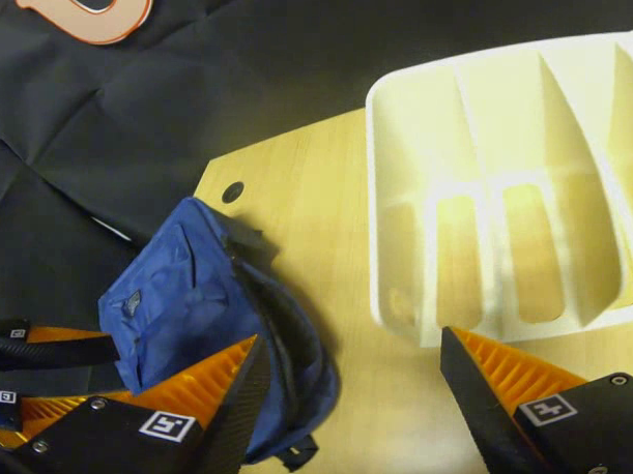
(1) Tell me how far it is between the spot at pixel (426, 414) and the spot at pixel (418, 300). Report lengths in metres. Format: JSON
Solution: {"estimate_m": 0.130}
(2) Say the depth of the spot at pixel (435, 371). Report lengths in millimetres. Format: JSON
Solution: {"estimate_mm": 280}
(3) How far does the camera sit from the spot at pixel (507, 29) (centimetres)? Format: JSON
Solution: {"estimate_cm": 33.1}
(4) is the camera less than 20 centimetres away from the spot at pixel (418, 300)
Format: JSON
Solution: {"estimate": false}
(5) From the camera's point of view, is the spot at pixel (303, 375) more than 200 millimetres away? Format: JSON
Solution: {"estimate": true}
